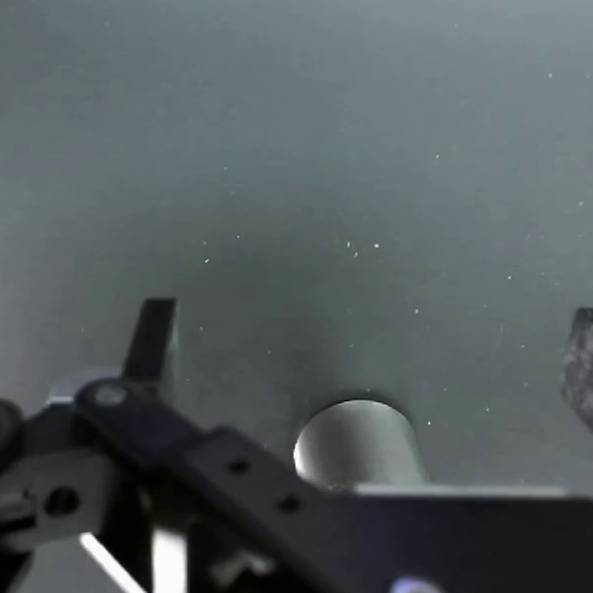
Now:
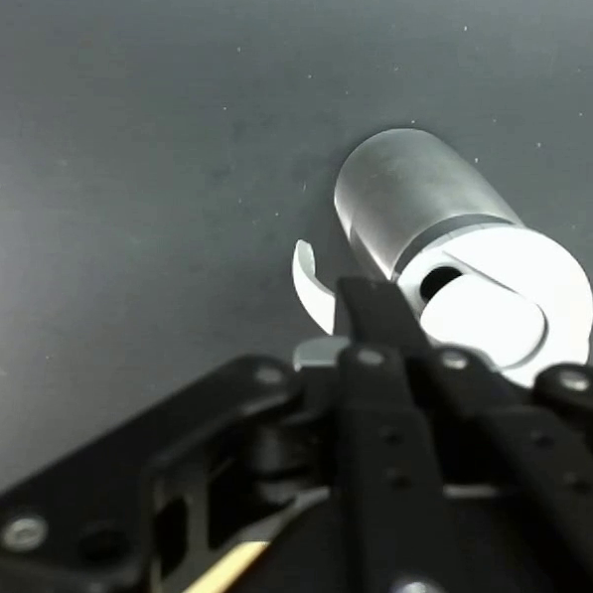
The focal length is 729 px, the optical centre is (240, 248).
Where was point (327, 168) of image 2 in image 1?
[289, 429]
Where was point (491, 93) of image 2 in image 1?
[442, 366]
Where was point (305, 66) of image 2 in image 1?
[265, 342]
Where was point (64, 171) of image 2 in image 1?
hidden
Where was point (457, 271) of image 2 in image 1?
out of view
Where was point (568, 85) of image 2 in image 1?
[514, 359]
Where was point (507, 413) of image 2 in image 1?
on the gripper
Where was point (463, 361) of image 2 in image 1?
on the gripper
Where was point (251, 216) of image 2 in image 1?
hidden
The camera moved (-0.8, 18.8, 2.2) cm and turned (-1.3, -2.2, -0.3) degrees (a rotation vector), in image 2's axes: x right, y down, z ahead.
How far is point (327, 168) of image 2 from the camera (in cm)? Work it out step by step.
Match in image 1: (289, 429)
Lens distortion: small
Without the rotation = (289, 429) rotated by (1.3, 2.2, 0.3) degrees = (316, 412)
Disparity in y = 412 - 168 = 244 px
Pixels from centre = 412 - 248 = 164 px
Depth = (focal length × move down - pixels from centre × move ahead) / disparity = (729 × 18.8 - 164 × 2.2) / 244 = (13705.2 - 360.8) / 244 = 13344.4 / 244 = 54.7 cm
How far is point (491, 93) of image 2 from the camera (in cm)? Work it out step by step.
Match in image 1: (442, 366)
Lens distortion: small
Without the rotation = (442, 366) rotated by (1.3, 2.2, 0.3) degrees = (471, 351)
Disparity in y = 351 - 93 = 258 px
Pixels from centre = 351 - 248 = 103 px
Depth = (focal length × move down - pixels from centre × move ahead) / disparity = (729 × 18.8 - 103 × 2.2) / 258 = (13705.2 - 226.6) / 258 = 13478.6 / 258 = 52.2 cm
